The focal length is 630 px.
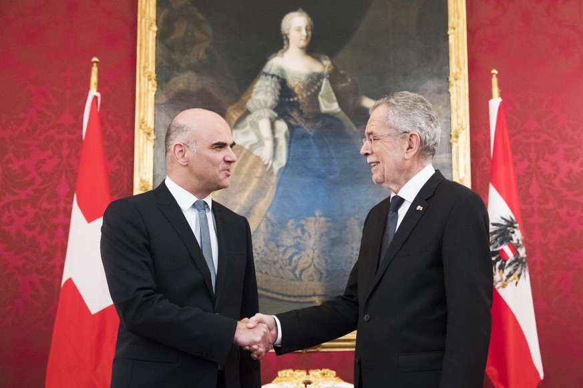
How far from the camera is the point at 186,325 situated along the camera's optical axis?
7.84ft

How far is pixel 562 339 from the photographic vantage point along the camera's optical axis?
4594 millimetres

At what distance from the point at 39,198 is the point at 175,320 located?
102 inches

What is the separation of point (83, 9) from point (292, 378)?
3.16 metres

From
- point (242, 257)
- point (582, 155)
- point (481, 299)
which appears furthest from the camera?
point (582, 155)

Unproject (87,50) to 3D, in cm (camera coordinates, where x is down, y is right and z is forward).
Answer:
(-109, -155, 475)

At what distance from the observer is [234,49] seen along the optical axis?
4734mm

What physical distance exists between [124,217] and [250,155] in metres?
2.16

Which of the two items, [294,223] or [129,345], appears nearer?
[129,345]

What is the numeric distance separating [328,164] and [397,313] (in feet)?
7.67

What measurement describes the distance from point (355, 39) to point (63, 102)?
7.37ft

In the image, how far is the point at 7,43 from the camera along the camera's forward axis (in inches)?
183

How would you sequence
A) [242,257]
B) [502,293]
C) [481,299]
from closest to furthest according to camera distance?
[481,299] → [242,257] → [502,293]

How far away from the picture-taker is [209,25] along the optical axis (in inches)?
187

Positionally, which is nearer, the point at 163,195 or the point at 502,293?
the point at 163,195

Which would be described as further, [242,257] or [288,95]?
[288,95]

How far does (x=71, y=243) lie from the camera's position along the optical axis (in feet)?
13.3

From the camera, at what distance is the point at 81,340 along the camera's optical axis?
3918 millimetres

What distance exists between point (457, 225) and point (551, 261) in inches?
105

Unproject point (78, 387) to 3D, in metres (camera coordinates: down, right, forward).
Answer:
(1.19, -1.31, 3.85)

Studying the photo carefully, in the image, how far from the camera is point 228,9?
478 cm

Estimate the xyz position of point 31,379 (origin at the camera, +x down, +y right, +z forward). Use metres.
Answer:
(1.29, -1.81, 4.36)

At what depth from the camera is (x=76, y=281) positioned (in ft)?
13.0
